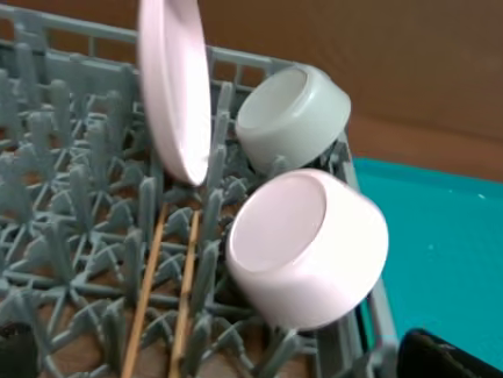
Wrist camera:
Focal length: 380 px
gripper axis vs the white bowl near (307,243): inside 0.04 m? Return a boolean. false
How should I move, left or right, to get my gripper in line with the dish rack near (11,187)? Tell me briefly. From what I can see, left.
How far past the fingertips, in the pointing direction, is the dish rack? Tell me briefly. 0.210 m forward.
Compute the distance along the gripper's forward axis from the finger tips to the white bowl near (307,243). Tell me briefly. That'd be 0.128 m.
